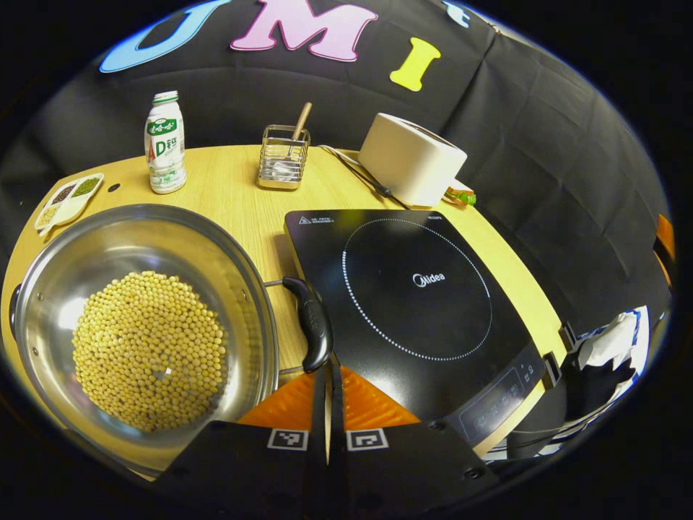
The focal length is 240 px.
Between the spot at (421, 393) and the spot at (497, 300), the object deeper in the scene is the spot at (497, 300).
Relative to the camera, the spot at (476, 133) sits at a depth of 0.705 m.
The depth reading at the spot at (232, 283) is 0.184 m.
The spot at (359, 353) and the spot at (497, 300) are 0.210 m apart.
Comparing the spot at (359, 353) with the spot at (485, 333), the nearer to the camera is the spot at (359, 353).
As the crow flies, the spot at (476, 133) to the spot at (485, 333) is 0.923 m.
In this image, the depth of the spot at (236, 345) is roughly 0.167 m.
